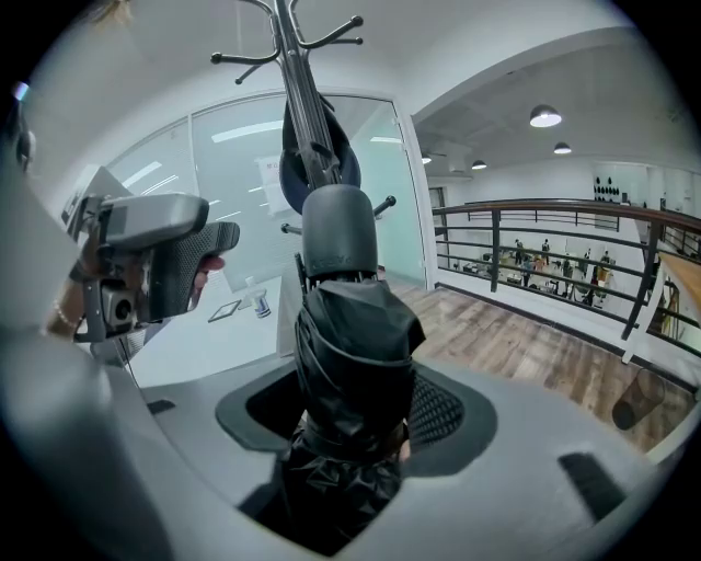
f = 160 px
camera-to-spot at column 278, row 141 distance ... 3 ft.
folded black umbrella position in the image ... column 354, row 328
